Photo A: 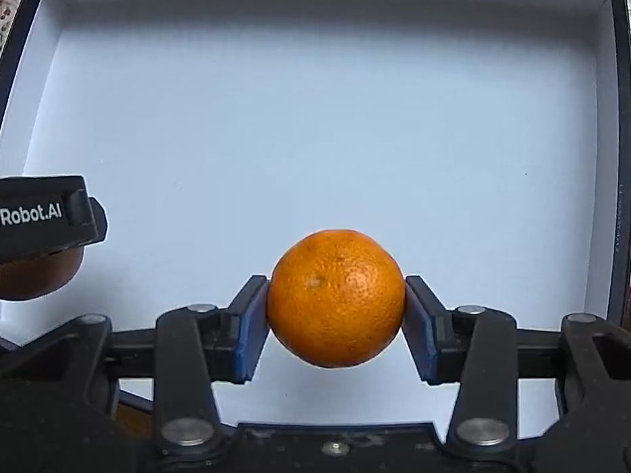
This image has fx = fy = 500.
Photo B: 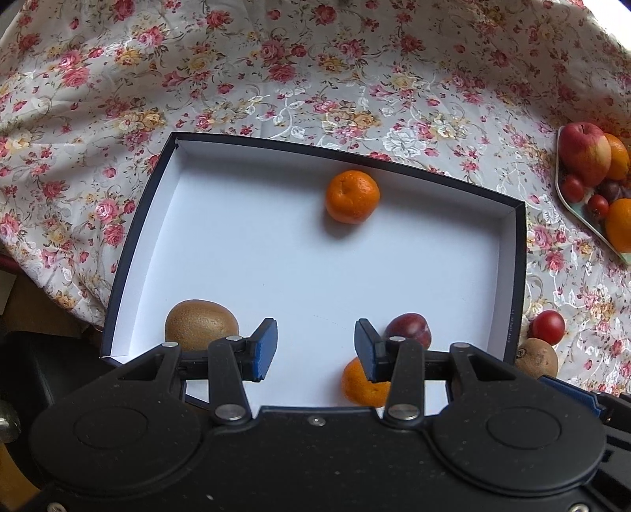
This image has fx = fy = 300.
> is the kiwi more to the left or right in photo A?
Left
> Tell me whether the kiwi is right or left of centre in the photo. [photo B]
Left
